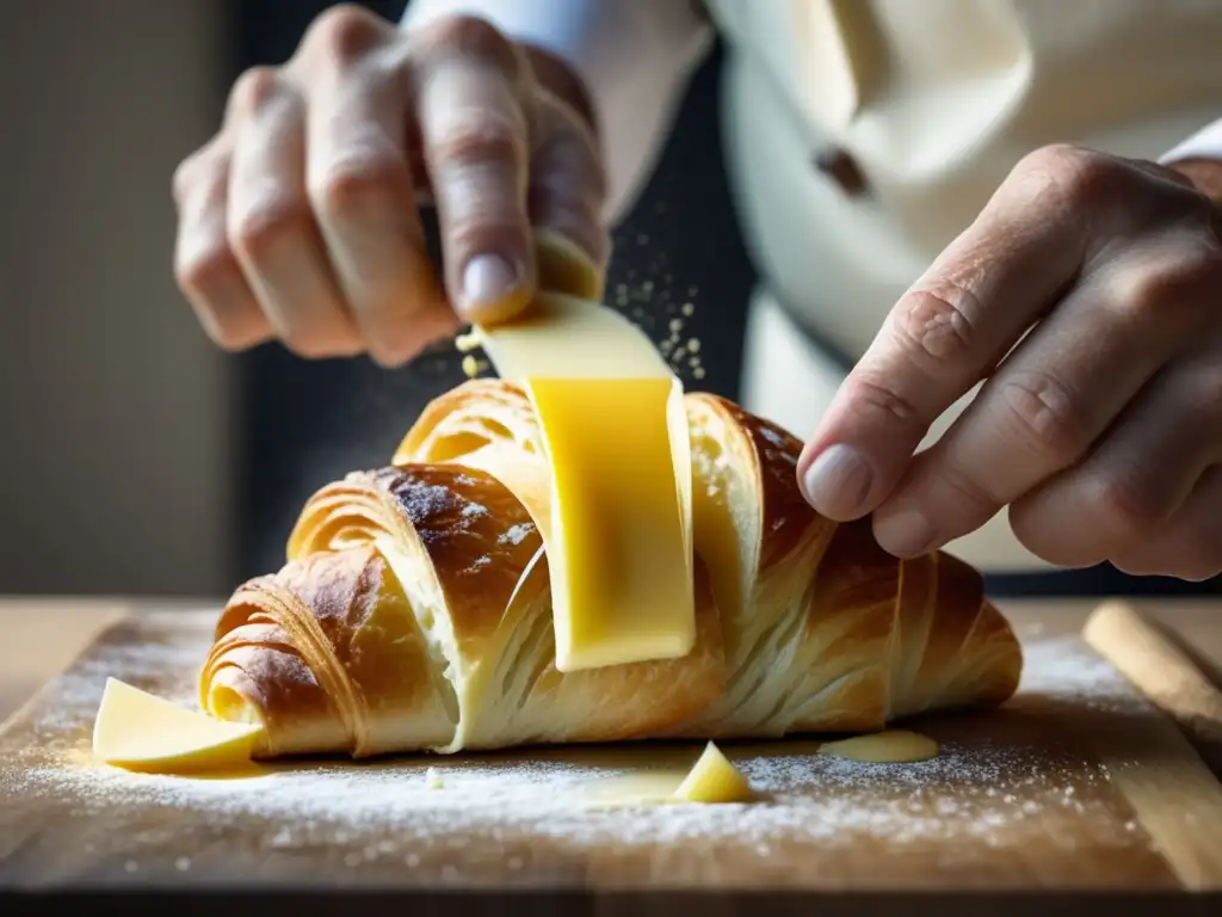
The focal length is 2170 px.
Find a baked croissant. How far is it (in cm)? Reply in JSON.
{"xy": [481, 623], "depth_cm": 43.8}
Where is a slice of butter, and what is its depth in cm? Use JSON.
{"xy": [608, 479], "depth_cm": 43.2}
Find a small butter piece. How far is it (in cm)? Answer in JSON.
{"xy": [165, 733], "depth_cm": 44.0}
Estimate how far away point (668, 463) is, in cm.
44.1
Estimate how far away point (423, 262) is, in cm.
50.3
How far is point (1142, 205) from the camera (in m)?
0.422
